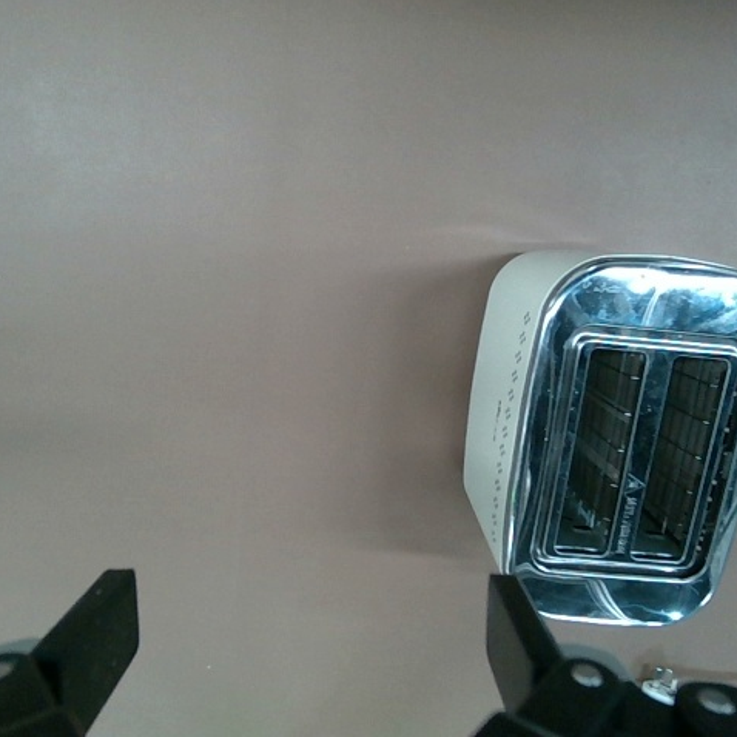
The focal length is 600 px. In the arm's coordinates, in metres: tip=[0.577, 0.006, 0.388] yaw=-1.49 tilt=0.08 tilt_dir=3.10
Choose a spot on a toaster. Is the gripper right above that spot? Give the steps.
Toaster: at (625, 366)
Going straight down, the gripper lands at: (345, 354)
Gap right in the image ≈ 0.183 m
Gap up in the image ≈ 0.018 m (measured in the arm's xy plane; from this camera angle, the point appears below the landing spot)
Image right, in the arm's axes = (cos(yaw), sin(yaw)) = (cos(-1.49), sin(-1.49)) = (0.081, -0.997)
Image up, in the arm's axes = (-sin(yaw), cos(yaw)) = (0.997, 0.081)
Move = gap right * image right + gap up * image up = 0.183 * (0.081, -0.997) + 0.018 * (0.997, 0.081) = (0.033, -0.181) m
Target = tip + move = (0.577, 0.006) + (0.033, -0.181) = (0.610, -0.175) m
Distance to move = sqrt(0.033^2 + (-0.181)^2) = 0.184 m
Lined up (within 0.02 m)? 0.184 >= 0.02, so no
